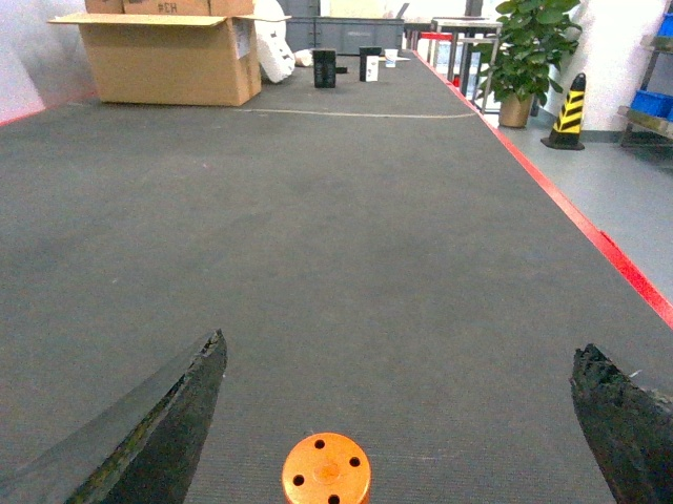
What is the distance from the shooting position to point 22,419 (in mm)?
330

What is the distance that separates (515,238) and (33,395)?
59.9 centimetres

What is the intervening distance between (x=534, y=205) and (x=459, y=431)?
20.67 inches

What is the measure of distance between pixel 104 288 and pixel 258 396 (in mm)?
259

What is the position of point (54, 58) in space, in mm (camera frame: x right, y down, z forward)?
(-922, -651, 1341)

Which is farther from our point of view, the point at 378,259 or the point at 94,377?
the point at 378,259

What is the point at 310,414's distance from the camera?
1.108 ft

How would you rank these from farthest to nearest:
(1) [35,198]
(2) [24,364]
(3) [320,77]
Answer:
(3) [320,77] > (1) [35,198] > (2) [24,364]

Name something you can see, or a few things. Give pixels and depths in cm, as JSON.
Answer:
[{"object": "orange caps", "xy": [326, 469], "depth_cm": 22.0}]

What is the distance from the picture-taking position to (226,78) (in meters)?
1.286

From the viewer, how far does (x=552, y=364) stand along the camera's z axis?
0.394 metres

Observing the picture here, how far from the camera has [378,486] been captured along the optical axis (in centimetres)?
28.5

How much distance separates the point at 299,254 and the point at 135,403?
0.489 m

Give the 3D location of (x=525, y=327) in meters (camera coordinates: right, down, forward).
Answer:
(0.194, 0.071, 0.442)

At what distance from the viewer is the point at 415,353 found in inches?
15.83

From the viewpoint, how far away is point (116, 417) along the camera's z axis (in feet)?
0.220

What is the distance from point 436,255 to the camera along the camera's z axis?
56.7 centimetres

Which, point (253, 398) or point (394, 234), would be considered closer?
point (253, 398)
